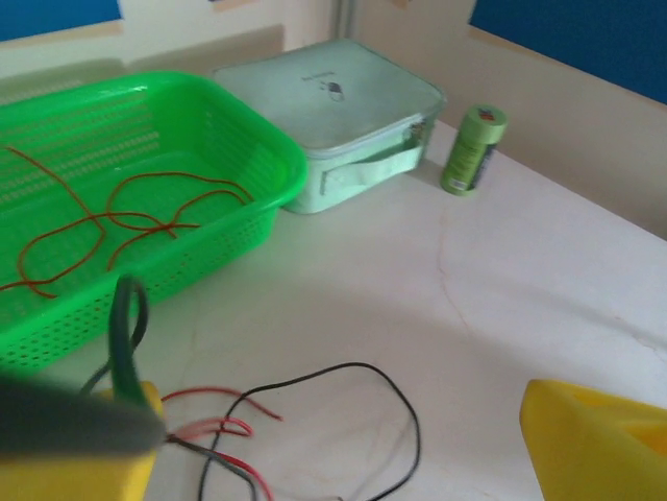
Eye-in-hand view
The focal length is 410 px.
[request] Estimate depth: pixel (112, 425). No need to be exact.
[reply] 3 inches, roughly.
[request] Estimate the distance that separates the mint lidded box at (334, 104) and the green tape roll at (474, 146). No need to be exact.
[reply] Approximately 7 inches.
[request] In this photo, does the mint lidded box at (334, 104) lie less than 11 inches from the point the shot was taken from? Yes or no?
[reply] no
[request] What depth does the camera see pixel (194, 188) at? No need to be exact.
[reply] The camera is 19 inches from pixel (194, 188).
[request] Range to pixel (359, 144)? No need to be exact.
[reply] The camera is 17 inches from pixel (359, 144).
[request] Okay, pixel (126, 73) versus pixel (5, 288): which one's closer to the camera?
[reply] That would be pixel (5, 288).
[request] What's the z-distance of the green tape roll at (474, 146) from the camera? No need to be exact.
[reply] It's 19 inches away.
